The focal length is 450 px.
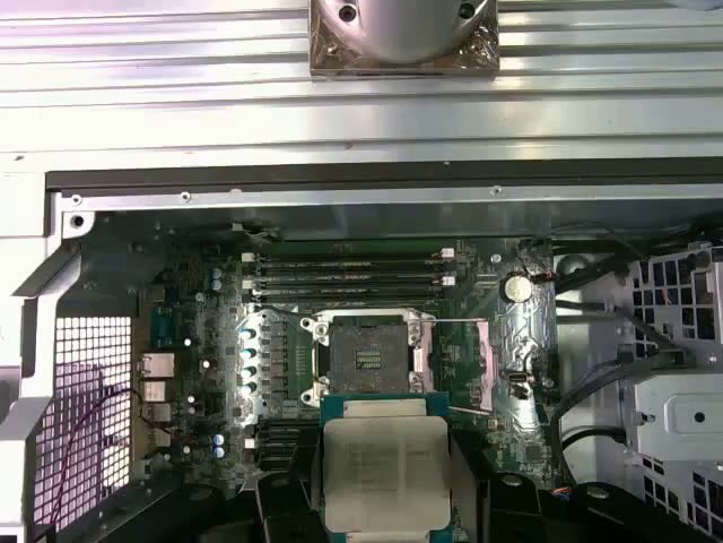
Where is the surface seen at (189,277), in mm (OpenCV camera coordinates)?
(-132, 1, 348)

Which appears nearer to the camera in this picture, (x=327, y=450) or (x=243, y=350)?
(x=327, y=450)

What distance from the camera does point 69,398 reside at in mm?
241

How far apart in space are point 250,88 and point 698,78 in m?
0.37

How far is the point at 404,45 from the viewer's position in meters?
0.35

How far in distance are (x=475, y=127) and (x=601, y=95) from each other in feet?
0.36

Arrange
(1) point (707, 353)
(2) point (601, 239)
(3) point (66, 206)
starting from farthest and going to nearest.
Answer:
(2) point (601, 239)
(1) point (707, 353)
(3) point (66, 206)

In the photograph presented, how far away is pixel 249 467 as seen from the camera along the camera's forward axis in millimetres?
328

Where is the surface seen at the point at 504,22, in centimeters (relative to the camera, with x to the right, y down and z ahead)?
(12.2, -21.4, 37.3)

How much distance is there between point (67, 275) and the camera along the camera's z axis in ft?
0.70

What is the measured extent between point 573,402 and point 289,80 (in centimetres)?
33.2

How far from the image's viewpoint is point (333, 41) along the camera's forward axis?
37.4 centimetres

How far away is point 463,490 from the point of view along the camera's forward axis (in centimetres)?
13.0

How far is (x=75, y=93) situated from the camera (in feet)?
1.23

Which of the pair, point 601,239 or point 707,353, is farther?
point 601,239

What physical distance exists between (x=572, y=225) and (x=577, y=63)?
0.16m

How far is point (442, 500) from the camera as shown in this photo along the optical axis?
0.495ft

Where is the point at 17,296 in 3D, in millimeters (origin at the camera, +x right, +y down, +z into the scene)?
(-158, 9, 205)

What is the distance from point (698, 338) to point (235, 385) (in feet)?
1.04

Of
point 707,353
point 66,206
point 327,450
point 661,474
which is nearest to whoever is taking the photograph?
point 327,450

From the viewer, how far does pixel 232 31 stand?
1.257 feet

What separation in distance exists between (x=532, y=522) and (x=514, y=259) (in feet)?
0.89

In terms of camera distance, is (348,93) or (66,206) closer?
(66,206)
